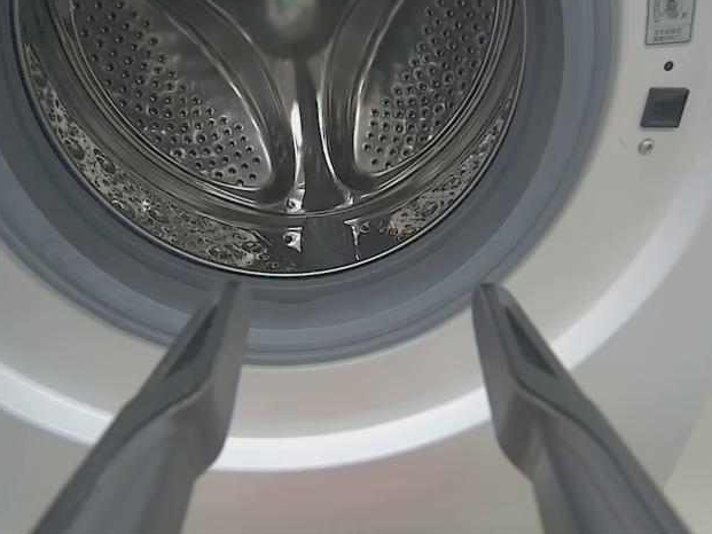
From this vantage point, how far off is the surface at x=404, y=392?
15.8 inches
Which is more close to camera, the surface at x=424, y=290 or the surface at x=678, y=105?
the surface at x=678, y=105
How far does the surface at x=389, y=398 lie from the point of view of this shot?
15.9 inches
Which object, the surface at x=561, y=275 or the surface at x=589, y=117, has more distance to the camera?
the surface at x=561, y=275
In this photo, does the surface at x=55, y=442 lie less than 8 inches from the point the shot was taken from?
no
